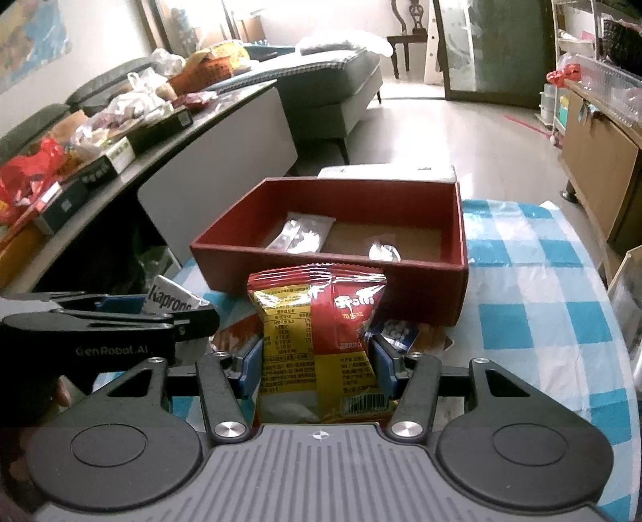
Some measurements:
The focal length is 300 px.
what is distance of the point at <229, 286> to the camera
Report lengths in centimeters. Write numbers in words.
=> Thirty-three centimetres
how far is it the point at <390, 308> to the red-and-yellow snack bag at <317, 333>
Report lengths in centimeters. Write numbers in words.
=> Fifteen centimetres
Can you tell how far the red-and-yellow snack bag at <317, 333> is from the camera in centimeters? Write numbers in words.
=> Twelve centimetres
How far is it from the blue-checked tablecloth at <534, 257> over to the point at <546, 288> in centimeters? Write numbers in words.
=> Five centimetres
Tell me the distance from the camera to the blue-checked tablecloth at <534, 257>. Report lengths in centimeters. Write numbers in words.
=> Thirty centimetres
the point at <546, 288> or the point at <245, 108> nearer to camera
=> The point at <546, 288>
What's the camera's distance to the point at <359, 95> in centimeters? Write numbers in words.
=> One hundred three centimetres
